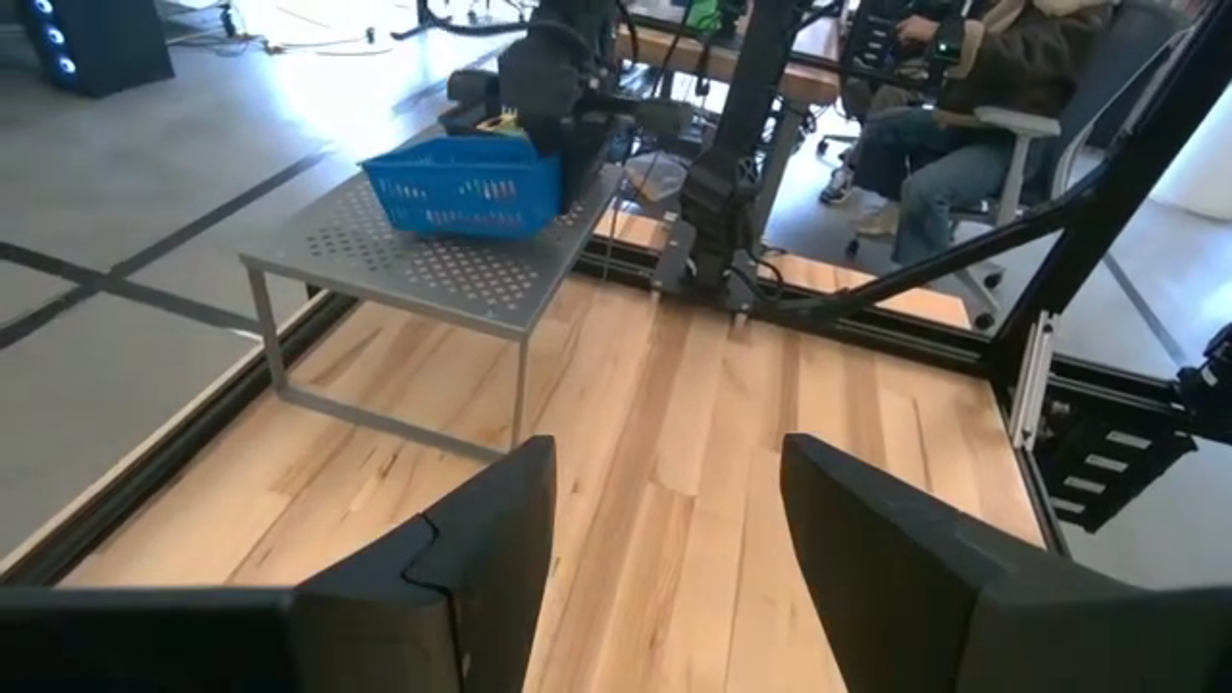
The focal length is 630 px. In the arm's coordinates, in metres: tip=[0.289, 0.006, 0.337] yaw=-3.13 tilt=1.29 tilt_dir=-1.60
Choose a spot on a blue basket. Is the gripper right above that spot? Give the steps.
Blue basket: at (464, 185)
Where the gripper would land: below the picture
Gap right in the picture ≈ -0.113 m
Gap up in the picture ≈ 0.373 m
Picture right, in the arm's axes = (cos(yaw), sin(yaw)) = (cos(-3.13), sin(-3.13)) = (-1.000, -0.012)
Picture up, in the arm's axes = (-sin(yaw), cos(yaw)) = (0.012, -1.000)
Move = gap right · picture right + gap up · picture up = -0.113 · (-1.000, -0.012) + 0.373 · (0.012, -1.000) = (0.117, -0.372) m
Target = tip + move = (0.289, 0.006) + (0.117, -0.372) = (0.406, -0.366) m
Distance to move = √(0.117² + (-0.372)²) = 0.390 m
Lined up (within 0.02 m)? 0.390 ≥ 0.02, so no
